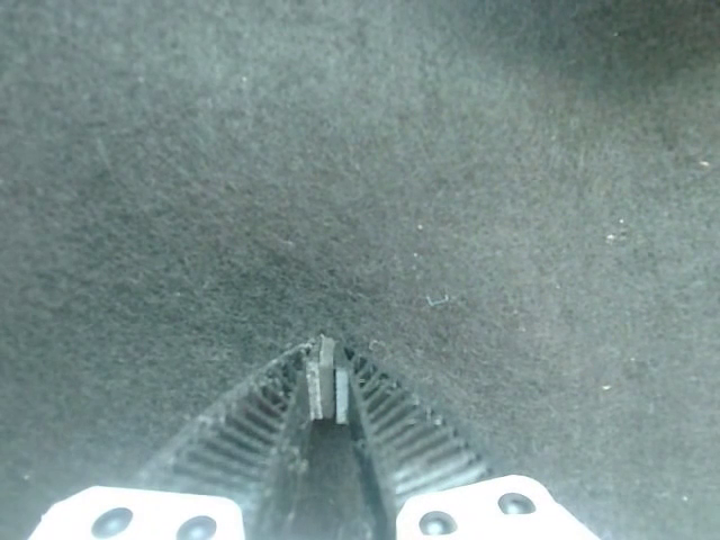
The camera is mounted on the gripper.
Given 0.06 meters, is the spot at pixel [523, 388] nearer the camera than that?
No
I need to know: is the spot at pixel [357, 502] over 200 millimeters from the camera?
No
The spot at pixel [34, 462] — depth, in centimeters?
~14.2 centimeters
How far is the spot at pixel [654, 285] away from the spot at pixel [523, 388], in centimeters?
~3.7 centimeters
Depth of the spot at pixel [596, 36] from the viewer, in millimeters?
~104 millimeters
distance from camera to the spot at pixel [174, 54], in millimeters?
~121 millimeters
